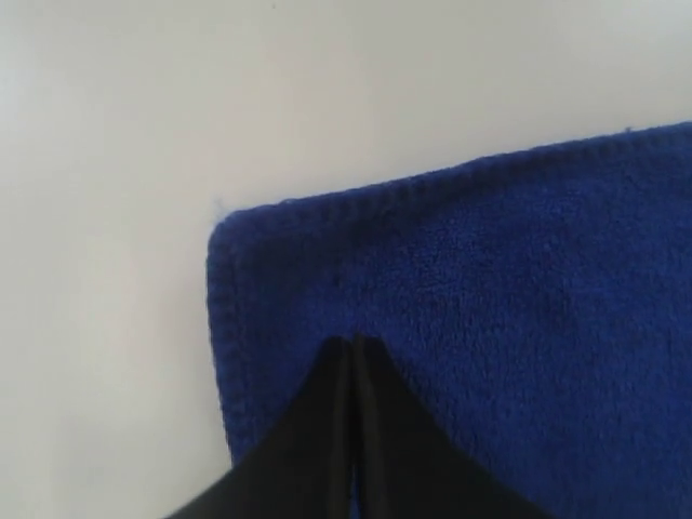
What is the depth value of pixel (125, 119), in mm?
134 millimeters.

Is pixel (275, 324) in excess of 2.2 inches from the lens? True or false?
True.

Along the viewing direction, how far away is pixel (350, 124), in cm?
13.7 centimeters.

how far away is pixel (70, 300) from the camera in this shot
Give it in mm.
127 millimeters.

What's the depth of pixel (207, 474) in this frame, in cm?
12.4 centimeters.

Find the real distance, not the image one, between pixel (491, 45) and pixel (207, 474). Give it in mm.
129 millimeters.

